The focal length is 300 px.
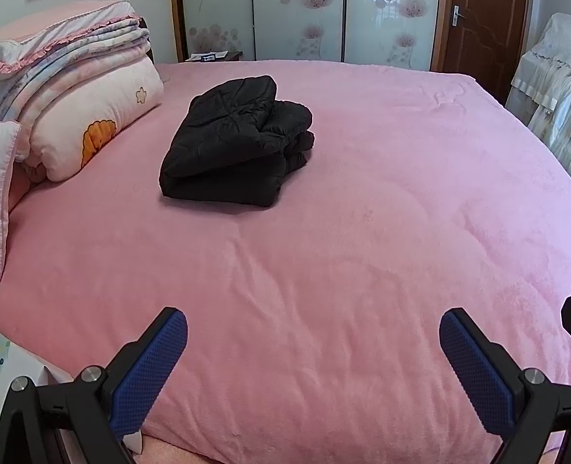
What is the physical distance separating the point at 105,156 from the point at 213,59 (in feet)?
4.612

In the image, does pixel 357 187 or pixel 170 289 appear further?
pixel 357 187

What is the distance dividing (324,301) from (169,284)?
0.786 feet

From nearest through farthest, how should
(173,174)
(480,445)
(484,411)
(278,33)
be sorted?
1. (484,411)
2. (480,445)
3. (173,174)
4. (278,33)

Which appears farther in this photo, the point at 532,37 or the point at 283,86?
the point at 532,37

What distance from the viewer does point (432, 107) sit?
0.939 metres

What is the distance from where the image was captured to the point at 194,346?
37.1 cm

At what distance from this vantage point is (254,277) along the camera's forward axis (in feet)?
1.481

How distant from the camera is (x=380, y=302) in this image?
404 millimetres

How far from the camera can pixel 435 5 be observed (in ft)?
4.976

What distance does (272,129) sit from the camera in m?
0.551

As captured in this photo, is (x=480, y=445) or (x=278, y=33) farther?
(x=278, y=33)

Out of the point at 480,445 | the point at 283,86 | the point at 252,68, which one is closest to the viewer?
the point at 480,445

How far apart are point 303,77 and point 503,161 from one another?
914mm

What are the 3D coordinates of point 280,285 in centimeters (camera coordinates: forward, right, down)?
(43.9, -0.8, 7.8)

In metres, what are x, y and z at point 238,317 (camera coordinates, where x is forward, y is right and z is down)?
(0.403, -0.067, 0.117)

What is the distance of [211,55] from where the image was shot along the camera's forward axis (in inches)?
73.95

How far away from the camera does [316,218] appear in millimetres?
535

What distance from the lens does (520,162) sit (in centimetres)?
64.9

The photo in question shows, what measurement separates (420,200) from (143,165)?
26.33 inches

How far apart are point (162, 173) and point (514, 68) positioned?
10.752 feet

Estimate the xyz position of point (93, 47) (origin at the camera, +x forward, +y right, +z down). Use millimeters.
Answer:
(636, -588, -536)

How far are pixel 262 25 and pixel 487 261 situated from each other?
2.269 metres
